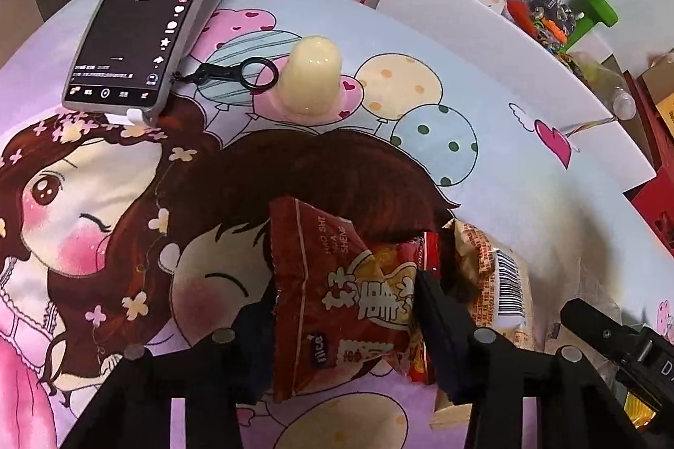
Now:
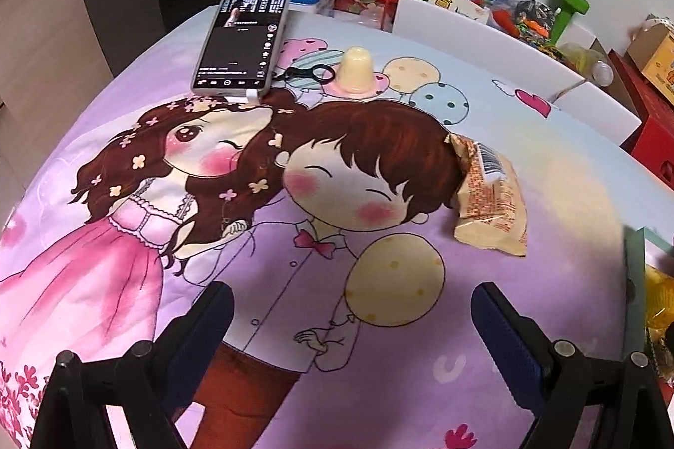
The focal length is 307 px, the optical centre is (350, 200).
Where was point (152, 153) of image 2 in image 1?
[11, 218]
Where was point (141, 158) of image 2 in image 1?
[1, 223]
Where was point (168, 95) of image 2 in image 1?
[41, 108]
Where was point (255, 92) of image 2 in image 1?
[140, 114]
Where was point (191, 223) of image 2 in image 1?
[62, 343]
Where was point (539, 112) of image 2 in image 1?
[559, 158]
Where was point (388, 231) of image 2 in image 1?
[333, 392]
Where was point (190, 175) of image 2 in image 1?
[50, 269]
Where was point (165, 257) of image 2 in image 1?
[45, 383]
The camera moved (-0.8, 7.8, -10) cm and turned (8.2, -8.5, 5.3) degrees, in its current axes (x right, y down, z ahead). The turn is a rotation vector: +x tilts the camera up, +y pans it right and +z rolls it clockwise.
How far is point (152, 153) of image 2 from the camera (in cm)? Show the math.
Same point in image 1: (11, 218)
Lens distortion: too large to triangulate
Depth ≈ 20.9 cm
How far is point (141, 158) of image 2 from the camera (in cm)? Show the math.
Same point in image 1: (1, 223)
Lens distortion: too large to triangulate
Depth ≈ 20.7 cm
